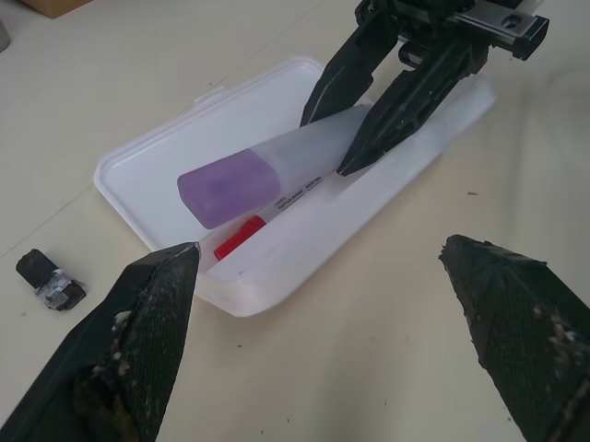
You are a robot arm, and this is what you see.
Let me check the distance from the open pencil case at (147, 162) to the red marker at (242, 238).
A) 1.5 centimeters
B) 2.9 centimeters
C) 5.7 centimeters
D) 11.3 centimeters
D

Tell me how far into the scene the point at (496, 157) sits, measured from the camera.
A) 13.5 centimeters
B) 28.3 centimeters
B

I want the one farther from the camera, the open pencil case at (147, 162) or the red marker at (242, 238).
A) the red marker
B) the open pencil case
B

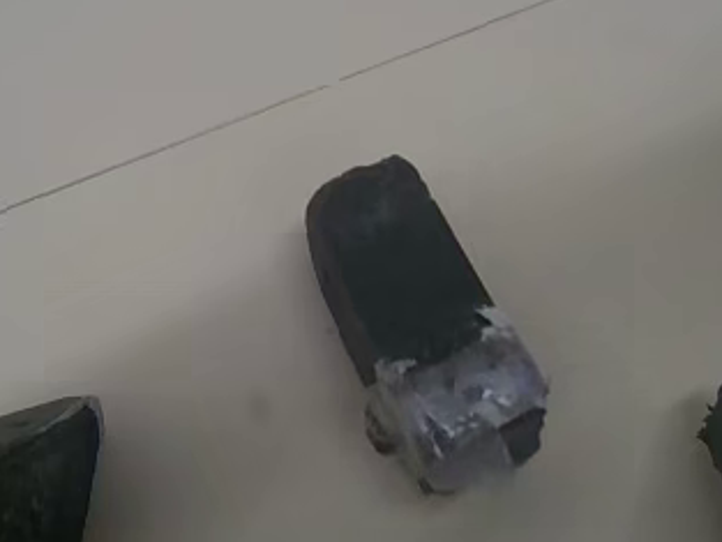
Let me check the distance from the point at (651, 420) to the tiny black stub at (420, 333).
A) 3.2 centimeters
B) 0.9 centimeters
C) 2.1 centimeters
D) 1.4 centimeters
A

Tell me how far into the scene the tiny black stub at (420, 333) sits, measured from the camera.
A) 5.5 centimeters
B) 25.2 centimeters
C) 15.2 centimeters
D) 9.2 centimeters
D

